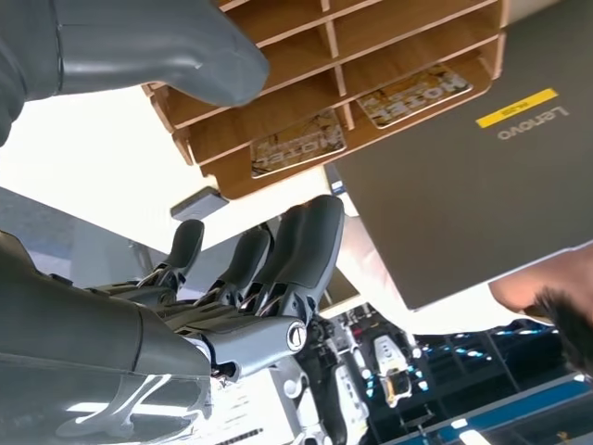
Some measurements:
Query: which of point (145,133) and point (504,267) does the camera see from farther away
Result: point (145,133)
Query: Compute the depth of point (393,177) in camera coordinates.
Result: 39.9 centimetres
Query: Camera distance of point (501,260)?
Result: 32.7 centimetres
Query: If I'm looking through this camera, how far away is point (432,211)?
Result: 36.8 centimetres
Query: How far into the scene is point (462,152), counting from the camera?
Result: 38.9 centimetres
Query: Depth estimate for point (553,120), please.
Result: 37.7 centimetres
